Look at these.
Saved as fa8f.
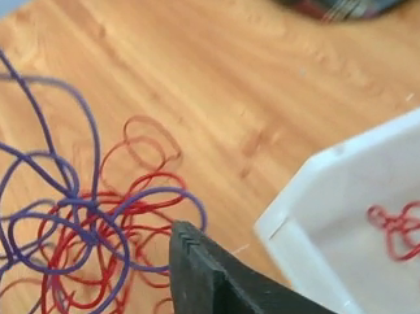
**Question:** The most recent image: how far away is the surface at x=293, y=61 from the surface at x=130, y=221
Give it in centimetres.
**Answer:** 20.0

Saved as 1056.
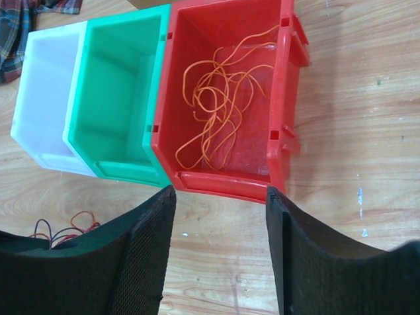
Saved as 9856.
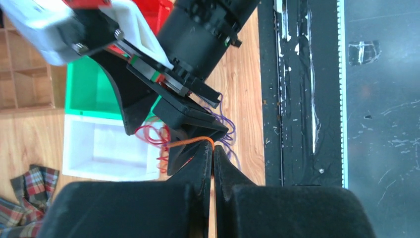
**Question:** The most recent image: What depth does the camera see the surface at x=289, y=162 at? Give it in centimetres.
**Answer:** 45.0

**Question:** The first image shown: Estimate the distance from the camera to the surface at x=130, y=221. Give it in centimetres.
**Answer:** 42.6

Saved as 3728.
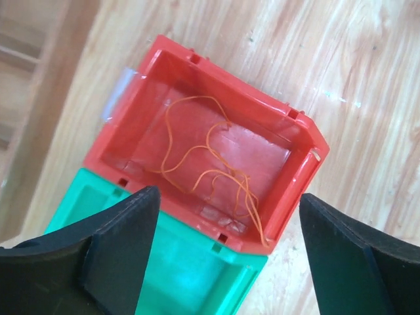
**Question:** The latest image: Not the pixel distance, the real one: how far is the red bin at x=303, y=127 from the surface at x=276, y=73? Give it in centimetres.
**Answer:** 10.1

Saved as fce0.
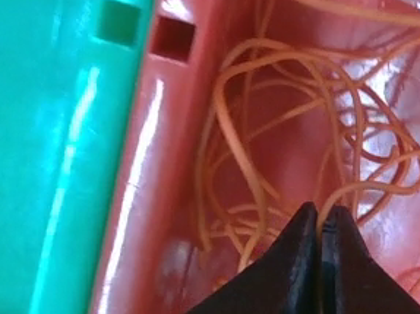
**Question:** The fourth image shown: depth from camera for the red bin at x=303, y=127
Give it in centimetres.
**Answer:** 22.2

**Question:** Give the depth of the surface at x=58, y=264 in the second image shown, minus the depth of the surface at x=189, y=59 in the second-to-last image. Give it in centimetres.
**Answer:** -17.3

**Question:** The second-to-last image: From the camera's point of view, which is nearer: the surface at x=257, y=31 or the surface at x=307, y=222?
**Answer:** surface at x=307, y=222

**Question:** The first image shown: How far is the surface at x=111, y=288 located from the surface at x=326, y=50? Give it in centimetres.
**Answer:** 27.5

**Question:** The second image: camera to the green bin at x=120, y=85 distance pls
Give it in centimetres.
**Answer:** 37.2

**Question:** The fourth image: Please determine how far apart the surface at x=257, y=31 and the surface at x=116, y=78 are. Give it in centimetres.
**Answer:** 15.7

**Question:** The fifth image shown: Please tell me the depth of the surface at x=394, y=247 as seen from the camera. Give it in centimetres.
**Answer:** 19.2

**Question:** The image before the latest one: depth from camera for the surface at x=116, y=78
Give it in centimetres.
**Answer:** 30.2

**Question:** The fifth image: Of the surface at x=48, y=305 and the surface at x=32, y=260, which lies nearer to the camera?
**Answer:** surface at x=48, y=305

